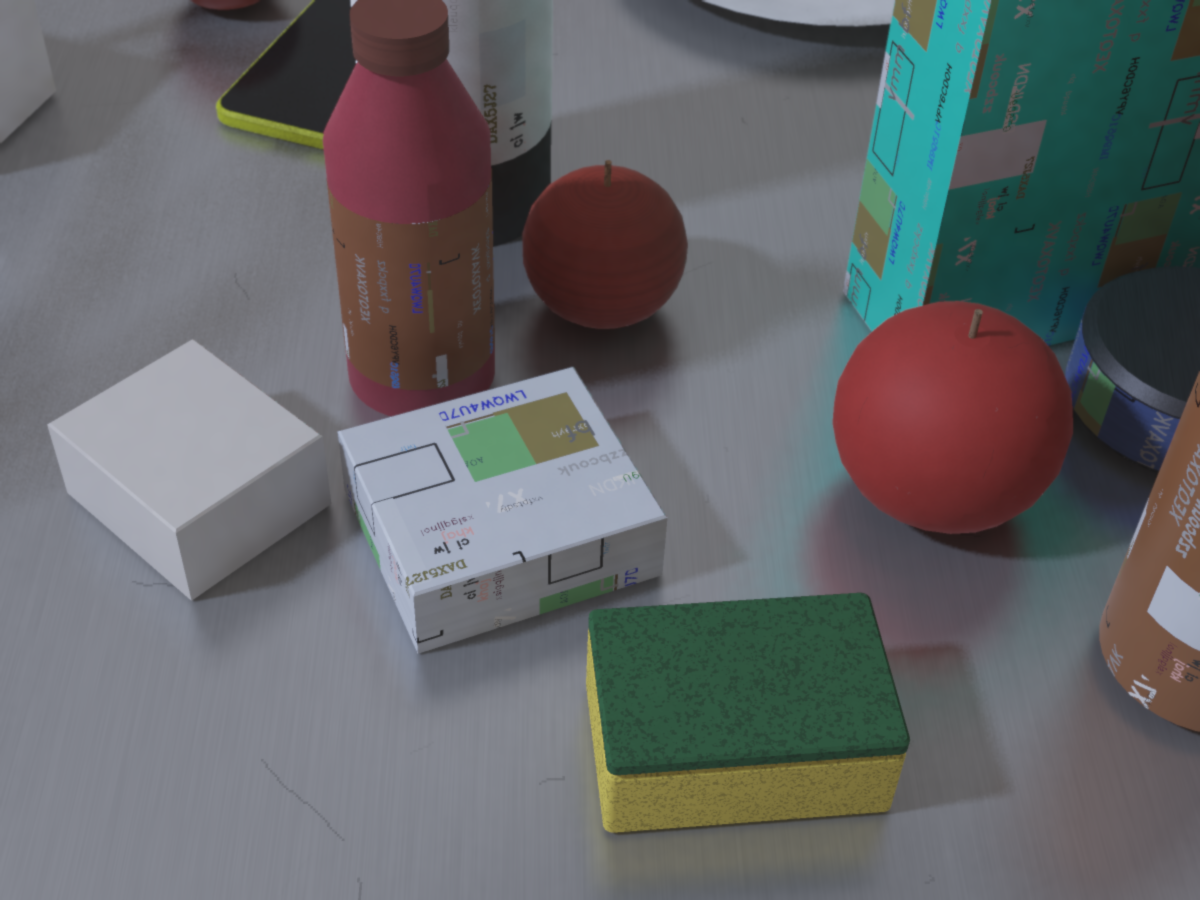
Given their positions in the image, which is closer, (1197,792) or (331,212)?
(1197,792)

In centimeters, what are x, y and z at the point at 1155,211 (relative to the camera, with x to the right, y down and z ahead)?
(20.2, -8.7, 59.0)

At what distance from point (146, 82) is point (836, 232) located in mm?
317

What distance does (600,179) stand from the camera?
1.948ft

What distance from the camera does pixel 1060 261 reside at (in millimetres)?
591

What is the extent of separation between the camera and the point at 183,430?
1.737ft

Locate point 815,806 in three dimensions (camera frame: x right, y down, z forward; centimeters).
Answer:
(6.2, 10.3, 46.8)

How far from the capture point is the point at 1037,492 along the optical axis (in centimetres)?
52.4

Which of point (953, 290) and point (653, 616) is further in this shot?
point (953, 290)

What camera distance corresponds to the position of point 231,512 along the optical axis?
1.690 feet

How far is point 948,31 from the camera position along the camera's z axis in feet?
1.71

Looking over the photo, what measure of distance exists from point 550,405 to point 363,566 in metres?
0.08

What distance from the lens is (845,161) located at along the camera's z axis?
27.74 inches

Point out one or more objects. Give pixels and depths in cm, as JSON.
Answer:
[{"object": "sponge", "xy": [742, 712], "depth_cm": 45.6}, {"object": "bottle", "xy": [411, 214], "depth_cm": 51.9}]

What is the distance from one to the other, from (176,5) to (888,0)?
34.1 centimetres

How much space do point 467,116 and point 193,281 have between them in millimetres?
170

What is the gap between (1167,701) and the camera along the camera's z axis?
0.49 m

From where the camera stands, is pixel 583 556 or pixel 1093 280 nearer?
pixel 583 556
